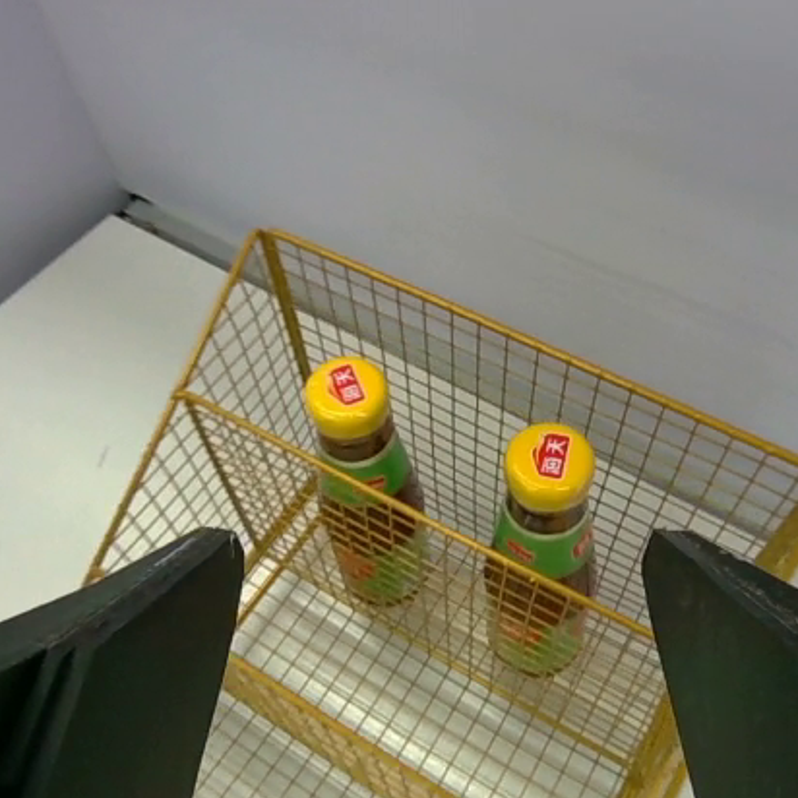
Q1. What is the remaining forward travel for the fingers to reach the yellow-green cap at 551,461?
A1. about 9.4 centimetres

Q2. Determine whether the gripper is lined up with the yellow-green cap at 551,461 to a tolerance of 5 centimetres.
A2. no

